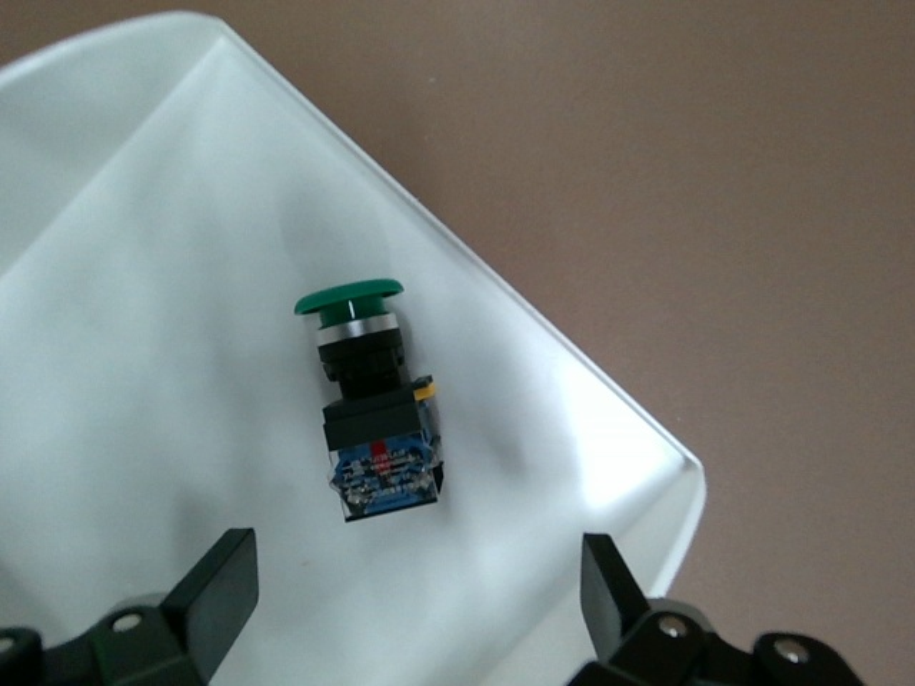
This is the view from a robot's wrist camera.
tool-frame planar TCP move to the green cap (centimeters; count right and down as positive) = (-2.8, -7.1)
forward distance from the jaw tips along the gripper's pointing direction to the green cap (centimeters) = 3.4
